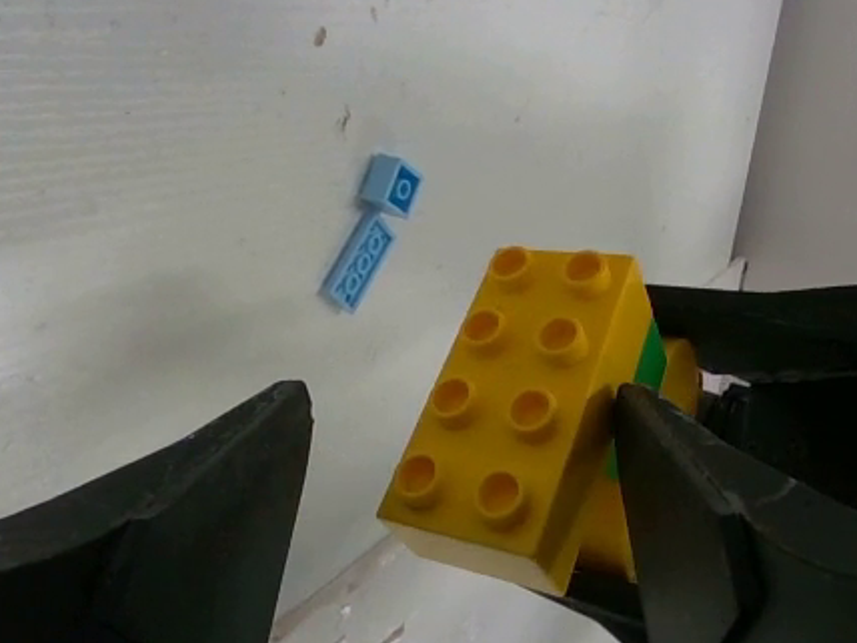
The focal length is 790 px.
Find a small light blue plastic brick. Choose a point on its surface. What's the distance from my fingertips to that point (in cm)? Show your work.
Where the fingertips would meet: pixel (472, 399), depth ≈ 14.9 cm
Small light blue plastic brick: pixel (345, 287), depth ≈ 25.7 cm
Ahead = object depth - fingertip depth = 25.7 - 14.9 = 10.8 cm
Right of the fingertips ≈ -4.6 cm
Down from the fingertips ≈ -2.5 cm
Total distance = √(ahead² + right² + down²) = √(10.8² + (-4.6)² + (-2.5)²) = 12.0 cm
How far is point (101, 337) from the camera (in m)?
0.188
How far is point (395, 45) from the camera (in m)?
0.251
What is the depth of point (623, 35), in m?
0.401
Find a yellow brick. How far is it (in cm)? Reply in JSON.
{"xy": [495, 473], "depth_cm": 12.9}
